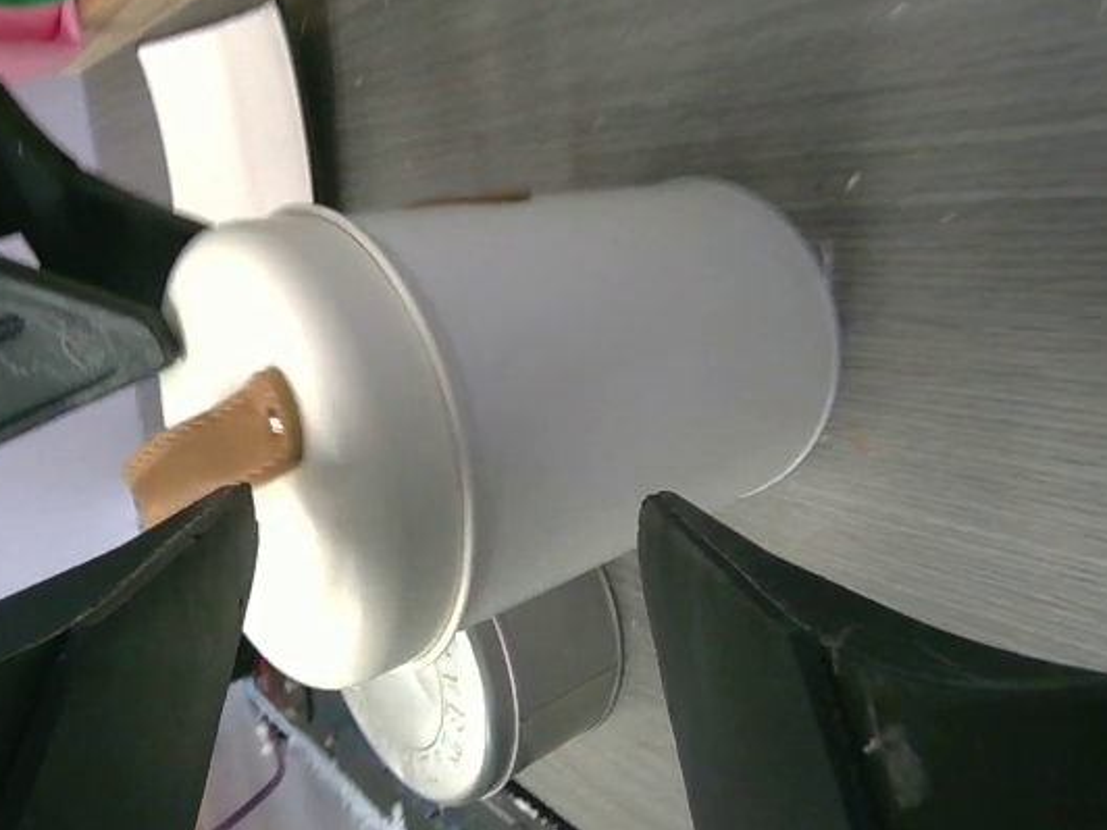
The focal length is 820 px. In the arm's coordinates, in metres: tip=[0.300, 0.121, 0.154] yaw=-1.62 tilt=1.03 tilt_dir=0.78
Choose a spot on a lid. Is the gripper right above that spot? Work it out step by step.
Lid: at (358, 591)
Where the gripper would land: (529, 482)
Offset right in the picture ≈ -0.012 m
Offset up in the picture ≈ -0.019 m
Picture right, in the arm's axes = (cos(yaw), sin(yaw)) = (cos(-1.62), sin(-1.62)) = (-0.049, -0.999)
Picture up, in the arm's axes = (-sin(yaw), cos(yaw)) = (0.999, -0.049)
Move = offset right × picture right + offset up × picture up = -0.012 × (-0.049, -0.999) + (-0.019) × (0.999, -0.049) = (-0.018, 0.013) m
Target = tip + move = (0.300, 0.121) + (-0.018, 0.013) = (0.282, 0.134) m
Distance to move = √((-0.018)² + 0.013²) = 0.022 m
Lined up (within 0.02 m)? 0.022 ≥ 0.02, so no
